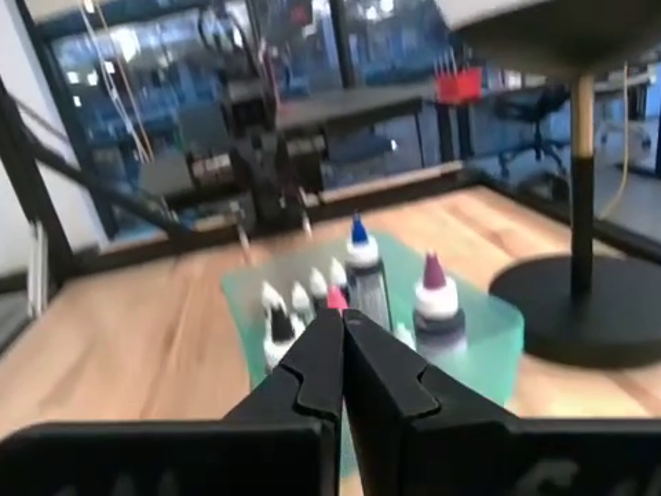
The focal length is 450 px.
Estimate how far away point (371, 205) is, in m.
0.78
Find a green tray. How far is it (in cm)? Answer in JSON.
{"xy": [482, 365], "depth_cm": 27.3}
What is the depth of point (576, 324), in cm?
34.2
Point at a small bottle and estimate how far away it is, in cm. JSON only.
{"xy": [317, 281], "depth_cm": 47.0}
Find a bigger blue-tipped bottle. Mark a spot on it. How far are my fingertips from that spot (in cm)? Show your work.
Where the fingertips would meet: at (346, 326), depth ≈ 10.9 cm
Bigger blue-tipped bottle: at (366, 277), depth ≈ 38.4 cm
Ahead = object depth − fingertip depth = 38.4 − 10.9 = 27.5 cm
Right of the fingertips ≈ 4.4 cm
Down from the fingertips ≈ 0.5 cm
Total distance = √(ahead² + right² + down²) = √(27.5² + 4.4² + 0.5²) = 27.9 cm
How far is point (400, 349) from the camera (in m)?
0.08
